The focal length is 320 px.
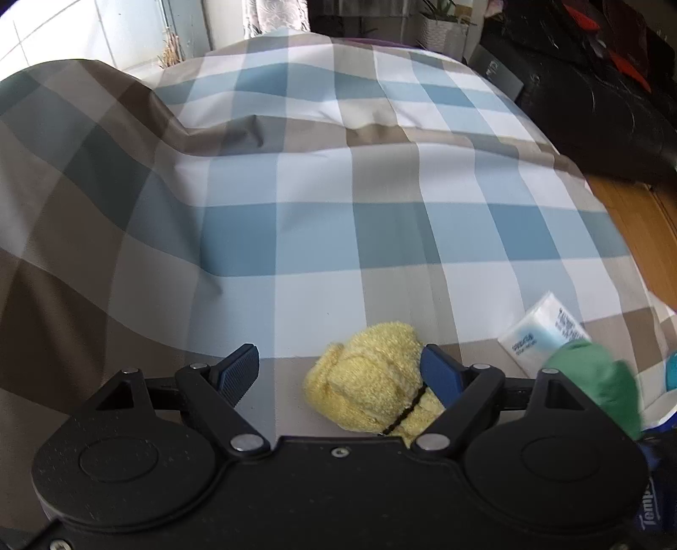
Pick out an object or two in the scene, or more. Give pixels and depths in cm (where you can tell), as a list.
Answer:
- yellow plush toy (372, 376): 13.9 cm
- checked bedspread (338, 203): 24.7 cm
- black sofa (593, 93)

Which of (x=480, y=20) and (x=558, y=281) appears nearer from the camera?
(x=558, y=281)

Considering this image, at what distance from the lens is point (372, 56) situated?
37.0 centimetres

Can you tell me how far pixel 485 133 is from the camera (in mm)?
312

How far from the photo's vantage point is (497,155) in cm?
27.9

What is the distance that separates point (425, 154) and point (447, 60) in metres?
0.324

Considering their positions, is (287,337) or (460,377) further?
(287,337)

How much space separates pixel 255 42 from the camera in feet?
1.197

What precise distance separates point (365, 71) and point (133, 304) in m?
0.392

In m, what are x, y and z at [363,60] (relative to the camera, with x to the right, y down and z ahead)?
(0.030, -0.298, 0.365)

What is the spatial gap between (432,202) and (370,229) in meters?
0.062

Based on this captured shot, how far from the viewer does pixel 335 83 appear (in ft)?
1.127

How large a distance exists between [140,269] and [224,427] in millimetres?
148

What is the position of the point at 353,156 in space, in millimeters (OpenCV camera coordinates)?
(9, -101, 255)

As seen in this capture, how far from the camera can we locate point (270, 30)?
0.546m

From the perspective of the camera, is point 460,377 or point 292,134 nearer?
point 460,377

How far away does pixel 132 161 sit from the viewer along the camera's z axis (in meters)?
0.183

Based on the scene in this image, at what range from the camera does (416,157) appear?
26.3 centimetres
